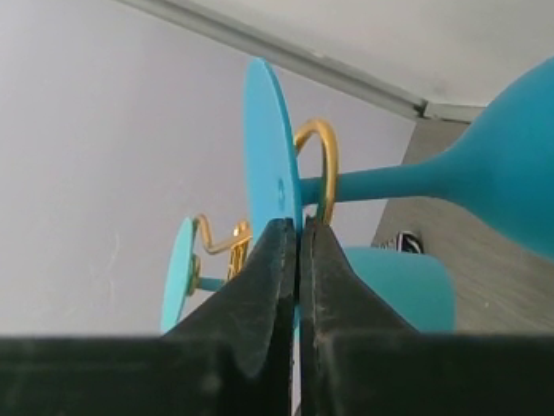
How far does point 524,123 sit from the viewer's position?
169 mm

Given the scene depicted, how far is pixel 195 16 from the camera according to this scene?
74.0 centimetres

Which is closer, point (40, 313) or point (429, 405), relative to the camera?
point (429, 405)

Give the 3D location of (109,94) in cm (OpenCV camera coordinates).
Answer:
(-20.2, -13.7, 75.7)

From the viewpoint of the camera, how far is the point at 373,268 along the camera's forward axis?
0.39m

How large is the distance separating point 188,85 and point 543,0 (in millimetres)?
531

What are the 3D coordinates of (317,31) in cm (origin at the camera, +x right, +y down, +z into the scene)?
(4.1, -17.6, 61.1)

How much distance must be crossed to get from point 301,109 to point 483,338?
0.79m

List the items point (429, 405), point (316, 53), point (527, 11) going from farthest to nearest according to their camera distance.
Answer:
point (316, 53), point (527, 11), point (429, 405)

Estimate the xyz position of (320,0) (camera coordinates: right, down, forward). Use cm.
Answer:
(3.5, -16.5, 48.7)

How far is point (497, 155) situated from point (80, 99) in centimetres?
66.2

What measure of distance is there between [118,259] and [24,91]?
23.1 centimetres

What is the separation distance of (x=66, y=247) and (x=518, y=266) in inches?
20.95

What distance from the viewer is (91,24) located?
736 millimetres

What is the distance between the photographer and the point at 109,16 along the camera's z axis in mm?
738

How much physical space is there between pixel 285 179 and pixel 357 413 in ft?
0.39

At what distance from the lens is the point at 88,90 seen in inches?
29.58

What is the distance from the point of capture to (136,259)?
2.640 ft

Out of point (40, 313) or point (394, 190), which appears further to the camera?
point (40, 313)

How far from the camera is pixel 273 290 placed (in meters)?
0.10

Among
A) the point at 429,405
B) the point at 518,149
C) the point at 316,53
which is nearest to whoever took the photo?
the point at 429,405

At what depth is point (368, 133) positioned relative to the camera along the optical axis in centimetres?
83.3
